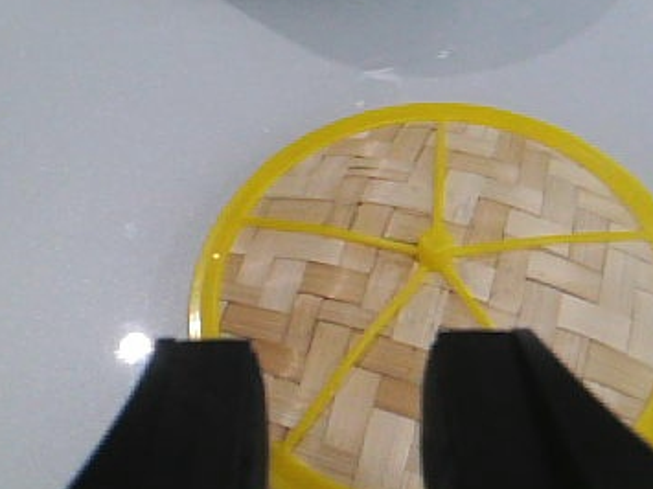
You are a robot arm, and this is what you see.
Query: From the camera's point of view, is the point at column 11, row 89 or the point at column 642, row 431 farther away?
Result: The point at column 11, row 89
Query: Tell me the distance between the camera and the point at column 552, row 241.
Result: 394 mm
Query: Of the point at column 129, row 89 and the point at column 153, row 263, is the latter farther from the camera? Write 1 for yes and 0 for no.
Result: 0
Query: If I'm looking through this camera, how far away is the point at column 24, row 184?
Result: 480 mm
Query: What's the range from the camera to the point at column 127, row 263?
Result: 448 mm
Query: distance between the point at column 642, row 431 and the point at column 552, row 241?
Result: 84 mm
